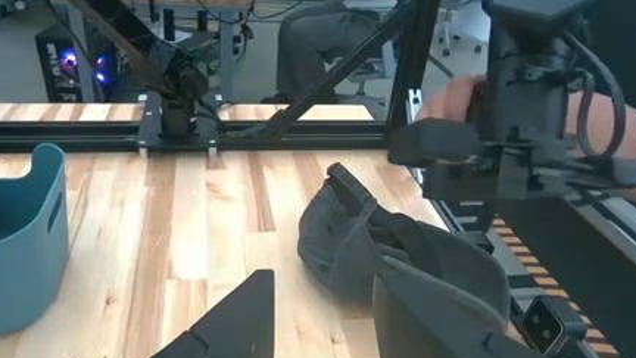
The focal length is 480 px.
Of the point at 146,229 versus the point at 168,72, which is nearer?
the point at 146,229

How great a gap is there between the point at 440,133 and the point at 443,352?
0.28m

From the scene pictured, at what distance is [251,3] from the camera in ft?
6.09

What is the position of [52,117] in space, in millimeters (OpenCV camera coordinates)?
(-463, -108, 805)

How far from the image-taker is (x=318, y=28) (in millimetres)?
2412

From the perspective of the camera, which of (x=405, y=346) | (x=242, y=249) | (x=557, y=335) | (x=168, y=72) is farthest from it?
(x=168, y=72)

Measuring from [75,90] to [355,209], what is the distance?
7.494ft

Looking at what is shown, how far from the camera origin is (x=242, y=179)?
2.312 feet

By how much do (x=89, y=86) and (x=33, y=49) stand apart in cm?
176.0

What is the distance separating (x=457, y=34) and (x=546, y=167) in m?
3.86

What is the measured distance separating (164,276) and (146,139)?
0.29m

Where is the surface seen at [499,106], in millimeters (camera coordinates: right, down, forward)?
(125, -49, 343)

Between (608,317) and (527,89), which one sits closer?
(527,89)

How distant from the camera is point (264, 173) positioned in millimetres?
728

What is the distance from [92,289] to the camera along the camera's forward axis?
0.48m

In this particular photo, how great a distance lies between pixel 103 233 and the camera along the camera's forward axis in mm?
562

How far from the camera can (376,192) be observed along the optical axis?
0.71m

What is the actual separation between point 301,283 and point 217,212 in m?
0.17

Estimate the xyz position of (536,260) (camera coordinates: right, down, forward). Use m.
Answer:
(0.893, 0.335, 1.997)

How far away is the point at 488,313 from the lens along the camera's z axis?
444 millimetres

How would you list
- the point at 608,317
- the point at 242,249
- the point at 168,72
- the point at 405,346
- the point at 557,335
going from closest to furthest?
the point at 405,346, the point at 557,335, the point at 242,249, the point at 168,72, the point at 608,317

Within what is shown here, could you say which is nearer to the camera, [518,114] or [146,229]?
[518,114]

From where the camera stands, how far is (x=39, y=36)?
7.661 feet
